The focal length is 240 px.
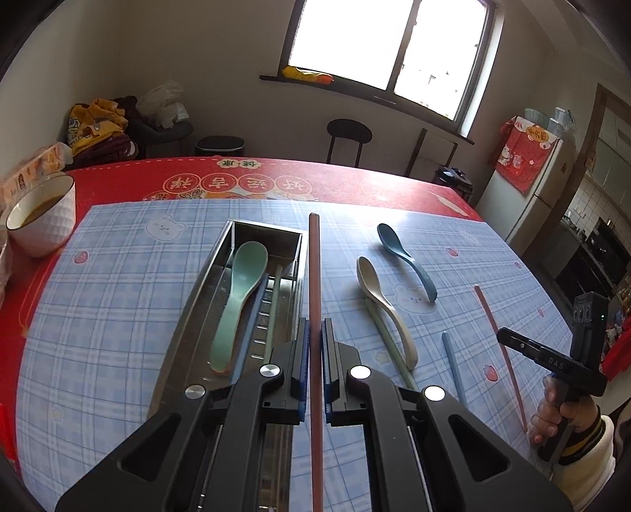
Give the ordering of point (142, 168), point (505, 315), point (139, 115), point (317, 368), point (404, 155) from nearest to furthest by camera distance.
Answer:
point (317, 368) → point (505, 315) → point (142, 168) → point (139, 115) → point (404, 155)

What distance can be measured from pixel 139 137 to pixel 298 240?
0.853m

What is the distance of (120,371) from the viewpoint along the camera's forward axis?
148mm

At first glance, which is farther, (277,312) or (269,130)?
(269,130)

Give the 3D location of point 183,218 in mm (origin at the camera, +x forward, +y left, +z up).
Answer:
(315, 189, 64)

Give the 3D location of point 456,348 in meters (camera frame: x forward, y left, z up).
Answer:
(0.250, -0.177, -0.107)

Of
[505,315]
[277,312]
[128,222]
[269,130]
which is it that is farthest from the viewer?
[269,130]

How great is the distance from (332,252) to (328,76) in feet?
3.640

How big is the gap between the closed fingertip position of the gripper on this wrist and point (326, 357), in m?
0.042

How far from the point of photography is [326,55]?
978mm

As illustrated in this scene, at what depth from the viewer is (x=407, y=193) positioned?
0.578 meters

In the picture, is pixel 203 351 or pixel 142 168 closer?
pixel 203 351

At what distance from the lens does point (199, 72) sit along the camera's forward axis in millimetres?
785

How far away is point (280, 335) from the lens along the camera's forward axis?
0.715 feet

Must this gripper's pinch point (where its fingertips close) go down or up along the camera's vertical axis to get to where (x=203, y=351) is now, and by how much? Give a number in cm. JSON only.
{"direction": "down", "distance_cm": 4.4}

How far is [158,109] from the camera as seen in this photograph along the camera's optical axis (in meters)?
0.690

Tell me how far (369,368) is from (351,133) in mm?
1299

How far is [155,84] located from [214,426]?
4.397 feet

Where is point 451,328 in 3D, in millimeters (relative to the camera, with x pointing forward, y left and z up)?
(273, -181, -87)

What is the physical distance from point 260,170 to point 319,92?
873 millimetres

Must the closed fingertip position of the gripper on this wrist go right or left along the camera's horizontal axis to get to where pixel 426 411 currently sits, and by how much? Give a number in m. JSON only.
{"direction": "right", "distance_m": 0.033}

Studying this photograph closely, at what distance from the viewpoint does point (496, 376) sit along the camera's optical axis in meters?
0.223

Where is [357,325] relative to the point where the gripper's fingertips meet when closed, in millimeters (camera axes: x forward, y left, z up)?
(120, -47, -33)

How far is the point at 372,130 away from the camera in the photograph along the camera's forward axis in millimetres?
1237

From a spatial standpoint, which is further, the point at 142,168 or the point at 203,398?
the point at 142,168

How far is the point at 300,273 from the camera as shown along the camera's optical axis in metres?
0.233

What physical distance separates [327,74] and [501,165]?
1471mm
